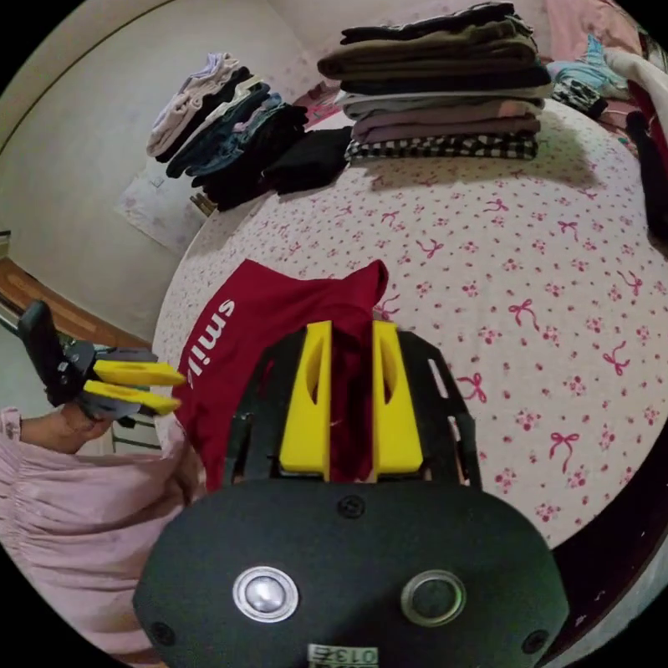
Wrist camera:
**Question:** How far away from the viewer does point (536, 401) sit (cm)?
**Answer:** 15.5

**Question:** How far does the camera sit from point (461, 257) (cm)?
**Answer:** 25.0

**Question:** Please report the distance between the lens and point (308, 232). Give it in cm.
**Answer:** 43.6

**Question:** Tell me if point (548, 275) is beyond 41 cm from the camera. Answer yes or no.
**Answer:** no

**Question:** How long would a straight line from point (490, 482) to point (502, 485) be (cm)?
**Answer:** 1.2

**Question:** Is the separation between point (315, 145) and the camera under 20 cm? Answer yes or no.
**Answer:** no

